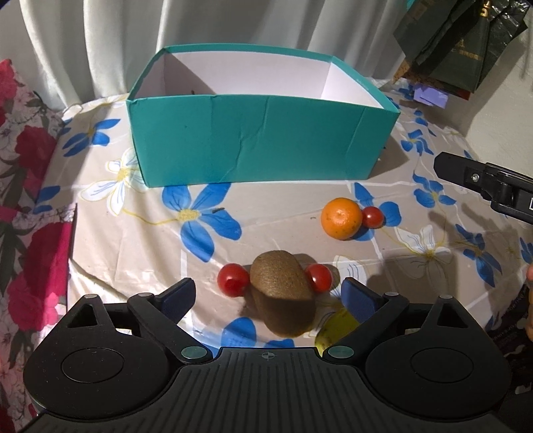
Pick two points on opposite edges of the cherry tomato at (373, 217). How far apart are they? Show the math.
True span ≈ 2.5 cm
Endpoints: (372, 206), (374, 229)
Span in pixels = sqrt((374 - 372)^2 + (229 - 206)^2) = 23 px
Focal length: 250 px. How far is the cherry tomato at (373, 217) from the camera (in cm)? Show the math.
Distance = focal length * true span / span in pixels = 250 * 2.5 / 23 = 27.2 cm
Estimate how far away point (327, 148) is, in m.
0.26
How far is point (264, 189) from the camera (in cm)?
28.0
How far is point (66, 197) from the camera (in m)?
0.23
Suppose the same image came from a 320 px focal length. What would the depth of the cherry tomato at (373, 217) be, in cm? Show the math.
Distance = focal length * true span / span in pixels = 320 * 2.5 / 23 = 34.8 cm
